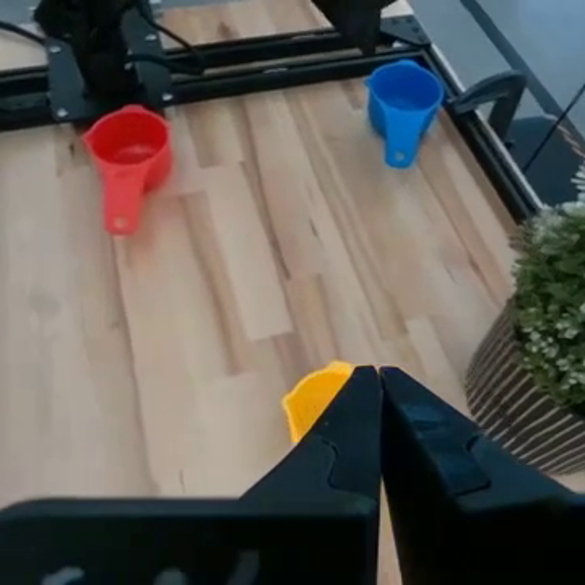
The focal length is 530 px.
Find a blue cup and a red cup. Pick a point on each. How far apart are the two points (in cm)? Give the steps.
Blue cup: pixel (407, 91), depth ≈ 58.6 cm
Red cup: pixel (129, 137), depth ≈ 52.7 cm
Gap across the image ≈ 29.5 cm
Depth gap = 58.6 − 52.7 = 5.9 cm
Total distance = √(gap across the image² + depth gap²) = √(29.5² + 5.9²) = 30.1 cm
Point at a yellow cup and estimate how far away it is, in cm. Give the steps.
Location: (306, 403)
Edges: (287, 424), (336, 362)
Size in pixels = √((336 − 287)² + (424 − 362)²) = 79 px
Physical size ≈ 6.1 cm
Distance from the camera = focal length × physical size / size in pixels = 530 × 6.1 / 79 = 40.9 cm
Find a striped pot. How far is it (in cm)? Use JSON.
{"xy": [554, 439], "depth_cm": 35.1}
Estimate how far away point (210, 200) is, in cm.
52.5
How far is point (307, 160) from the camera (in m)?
0.565
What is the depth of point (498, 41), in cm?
221.2
